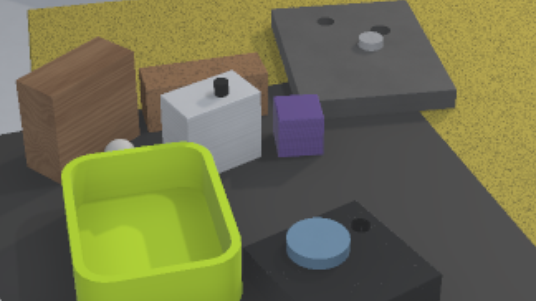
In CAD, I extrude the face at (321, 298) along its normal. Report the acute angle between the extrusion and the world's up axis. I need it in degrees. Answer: 0
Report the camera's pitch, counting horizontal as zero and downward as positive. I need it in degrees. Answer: 35
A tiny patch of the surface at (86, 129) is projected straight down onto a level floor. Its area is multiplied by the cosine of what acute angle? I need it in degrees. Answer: 90
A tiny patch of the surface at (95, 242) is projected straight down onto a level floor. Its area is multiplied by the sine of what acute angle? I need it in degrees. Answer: 90
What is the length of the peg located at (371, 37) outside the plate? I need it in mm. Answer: 10
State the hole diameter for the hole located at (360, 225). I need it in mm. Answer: 19
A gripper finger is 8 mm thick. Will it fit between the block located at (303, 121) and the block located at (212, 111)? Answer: Yes.
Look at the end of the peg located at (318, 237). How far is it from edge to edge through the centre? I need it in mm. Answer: 53
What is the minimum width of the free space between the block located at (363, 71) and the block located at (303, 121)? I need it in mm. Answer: 19
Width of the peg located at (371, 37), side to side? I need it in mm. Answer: 28
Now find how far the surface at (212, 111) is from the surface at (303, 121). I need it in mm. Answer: 96
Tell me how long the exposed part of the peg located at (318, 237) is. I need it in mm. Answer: 11
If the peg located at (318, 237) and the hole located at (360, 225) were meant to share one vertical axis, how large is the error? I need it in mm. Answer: 48
